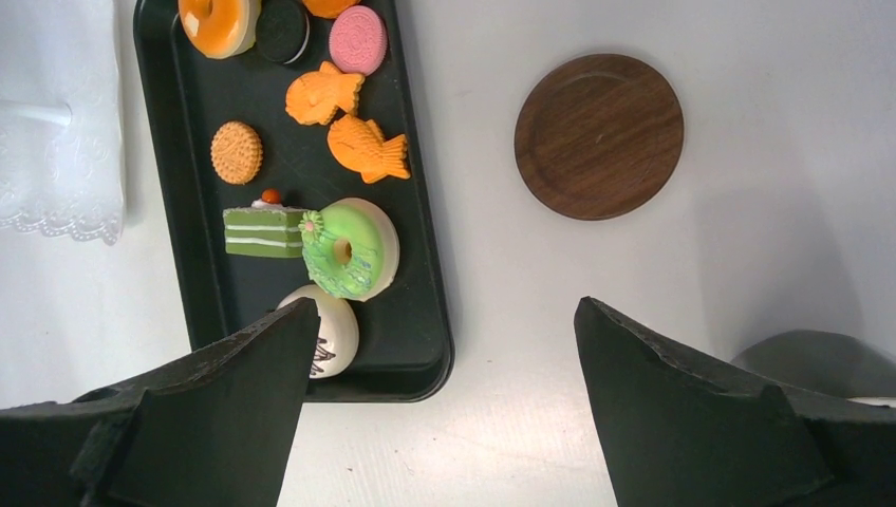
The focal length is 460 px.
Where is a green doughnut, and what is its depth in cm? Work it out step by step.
Pixel: (350, 238)
Endpoints: (336, 203), (367, 299)
Apparent span = sqrt((367 - 336)^2 + (299 - 203)^2) = 101 px
Physical span: about 6.7 cm
Distance from the camera = focal length * physical span / apparent span = 460 * 6.7 / 101 = 30.5 cm
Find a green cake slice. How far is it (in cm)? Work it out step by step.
Pixel: (262, 235)
Endpoints: (261, 256), (263, 206)
Apparent span = sqrt((263 - 261)^2 + (256 - 206)^2) = 50 px
Physical span: about 3.6 cm
Distance from the camera = focal length * physical span / apparent span = 460 * 3.6 / 50 = 33.1 cm
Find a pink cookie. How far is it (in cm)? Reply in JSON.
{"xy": [359, 31], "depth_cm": 30.0}
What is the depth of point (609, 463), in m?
0.119
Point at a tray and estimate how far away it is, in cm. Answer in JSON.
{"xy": [203, 92], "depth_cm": 37.8}
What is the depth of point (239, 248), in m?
0.340
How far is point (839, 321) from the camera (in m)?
0.216
